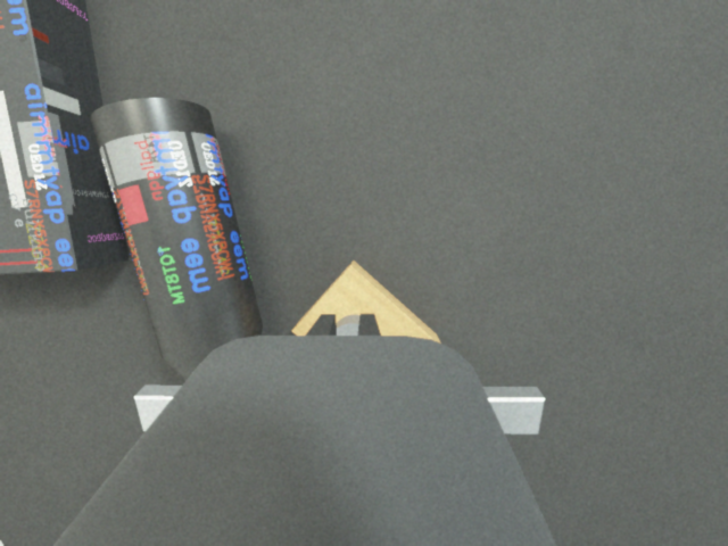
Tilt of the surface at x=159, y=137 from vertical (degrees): 62
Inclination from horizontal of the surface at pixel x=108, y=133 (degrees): 20
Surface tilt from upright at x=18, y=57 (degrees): 90
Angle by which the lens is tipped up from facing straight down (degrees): 10
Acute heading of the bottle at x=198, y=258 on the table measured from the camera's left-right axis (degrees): 79
